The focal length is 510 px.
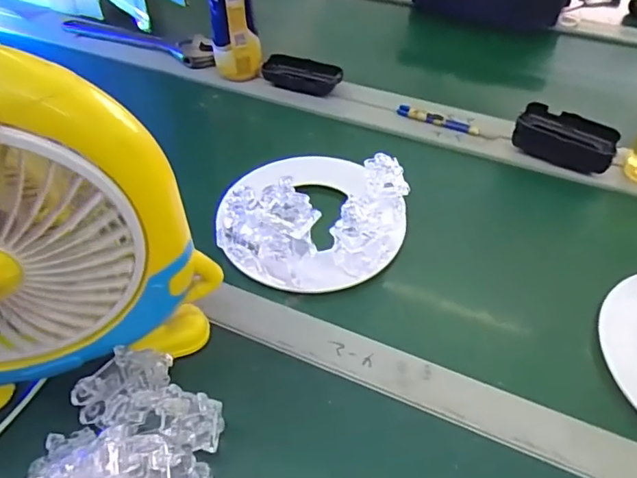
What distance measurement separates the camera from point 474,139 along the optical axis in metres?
0.628

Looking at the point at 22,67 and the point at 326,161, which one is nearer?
the point at 22,67

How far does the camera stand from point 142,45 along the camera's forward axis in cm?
75.9

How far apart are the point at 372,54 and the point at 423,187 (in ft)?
1.425

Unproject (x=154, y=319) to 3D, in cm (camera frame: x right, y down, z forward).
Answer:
(-12.4, 6.1, 38.7)

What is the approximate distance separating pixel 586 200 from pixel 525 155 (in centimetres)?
8.5

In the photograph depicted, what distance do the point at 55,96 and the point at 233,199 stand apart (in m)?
0.184

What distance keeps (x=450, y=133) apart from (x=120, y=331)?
0.446 m

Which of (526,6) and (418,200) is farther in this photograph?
(526,6)

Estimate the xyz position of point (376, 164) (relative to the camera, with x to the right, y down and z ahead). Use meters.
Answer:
(0.057, -0.073, 0.501)

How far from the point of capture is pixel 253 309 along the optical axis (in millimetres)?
452

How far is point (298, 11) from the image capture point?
92.4 centimetres

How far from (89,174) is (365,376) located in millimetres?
254

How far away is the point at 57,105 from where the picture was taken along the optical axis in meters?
0.283

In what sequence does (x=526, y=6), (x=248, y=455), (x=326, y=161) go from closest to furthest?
1. (x=248, y=455)
2. (x=326, y=161)
3. (x=526, y=6)

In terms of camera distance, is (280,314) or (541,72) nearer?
(280,314)

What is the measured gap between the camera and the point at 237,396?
1.302 ft

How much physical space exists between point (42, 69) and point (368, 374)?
1.015 feet

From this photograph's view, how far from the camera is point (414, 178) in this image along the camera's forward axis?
61.1 centimetres

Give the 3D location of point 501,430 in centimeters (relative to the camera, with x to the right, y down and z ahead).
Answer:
(13.9, 14.5, 39.0)

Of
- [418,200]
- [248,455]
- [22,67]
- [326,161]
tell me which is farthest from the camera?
[418,200]

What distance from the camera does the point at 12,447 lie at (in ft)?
1.264

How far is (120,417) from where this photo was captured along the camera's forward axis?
34.9 cm
